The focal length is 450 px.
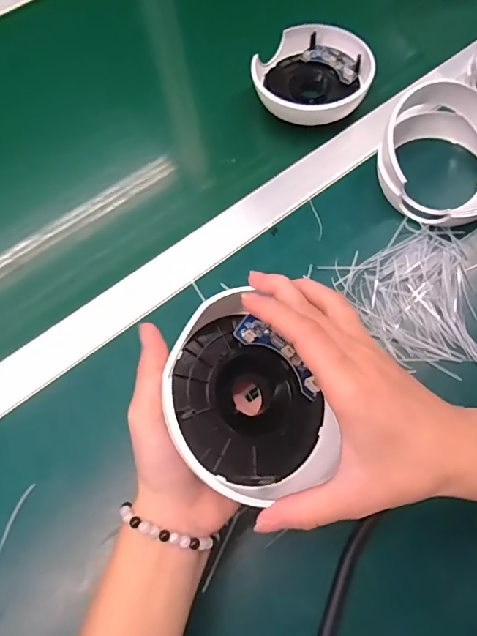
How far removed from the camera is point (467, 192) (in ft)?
1.349

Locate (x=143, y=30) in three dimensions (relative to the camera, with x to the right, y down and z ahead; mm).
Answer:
(-176, -532, 818)

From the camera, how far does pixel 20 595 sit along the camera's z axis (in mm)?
329

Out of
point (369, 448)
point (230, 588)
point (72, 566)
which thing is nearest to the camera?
point (369, 448)

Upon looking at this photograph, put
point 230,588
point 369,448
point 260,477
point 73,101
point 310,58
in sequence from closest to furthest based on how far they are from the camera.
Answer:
point 369,448 → point 260,477 → point 230,588 → point 310,58 → point 73,101

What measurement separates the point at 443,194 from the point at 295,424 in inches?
10.83

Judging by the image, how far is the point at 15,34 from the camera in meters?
0.782

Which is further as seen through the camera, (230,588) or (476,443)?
(230,588)

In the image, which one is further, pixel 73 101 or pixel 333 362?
pixel 73 101

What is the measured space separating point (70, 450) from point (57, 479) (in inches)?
0.84

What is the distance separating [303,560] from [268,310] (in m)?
0.190

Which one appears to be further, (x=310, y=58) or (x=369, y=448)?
(x=310, y=58)

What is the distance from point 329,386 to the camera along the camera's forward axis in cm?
21.6

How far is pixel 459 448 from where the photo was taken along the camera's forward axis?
0.706 feet

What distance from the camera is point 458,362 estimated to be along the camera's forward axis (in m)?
0.353

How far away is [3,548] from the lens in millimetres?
327

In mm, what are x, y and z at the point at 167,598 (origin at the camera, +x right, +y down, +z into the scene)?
(-36, 144, 244)

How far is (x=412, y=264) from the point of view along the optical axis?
15.01 inches

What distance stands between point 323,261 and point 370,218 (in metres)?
0.064

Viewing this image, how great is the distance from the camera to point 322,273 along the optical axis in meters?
0.386

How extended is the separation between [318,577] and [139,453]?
0.526 feet

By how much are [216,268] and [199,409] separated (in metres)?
0.162

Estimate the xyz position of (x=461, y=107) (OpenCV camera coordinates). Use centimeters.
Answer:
(20.5, -19.3, 40.0)
